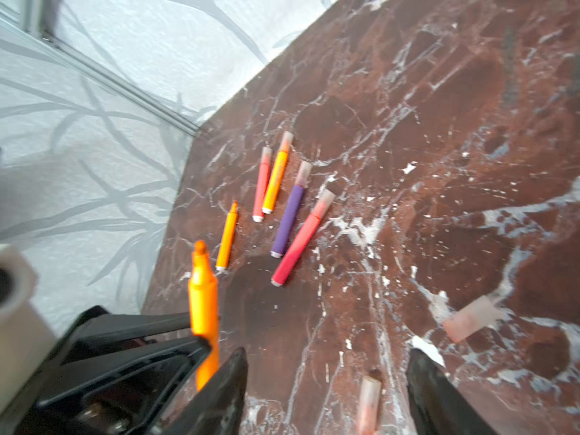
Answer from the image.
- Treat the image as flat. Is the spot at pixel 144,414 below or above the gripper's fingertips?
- Below.
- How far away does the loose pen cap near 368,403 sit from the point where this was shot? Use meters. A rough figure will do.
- 0.20 m.
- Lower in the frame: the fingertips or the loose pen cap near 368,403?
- The loose pen cap near 368,403.
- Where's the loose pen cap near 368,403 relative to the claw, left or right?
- Right.
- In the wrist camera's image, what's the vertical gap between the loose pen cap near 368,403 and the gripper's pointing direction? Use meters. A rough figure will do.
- Down by 0.13 m.
